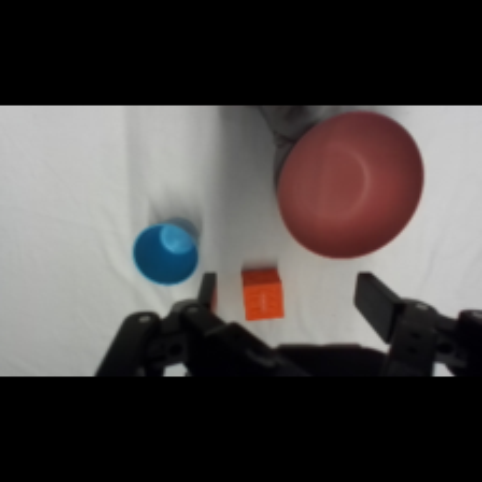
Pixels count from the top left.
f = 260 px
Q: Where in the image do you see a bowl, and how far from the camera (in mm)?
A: (349,183), 367 millimeters
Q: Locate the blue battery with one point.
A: Not in the image.
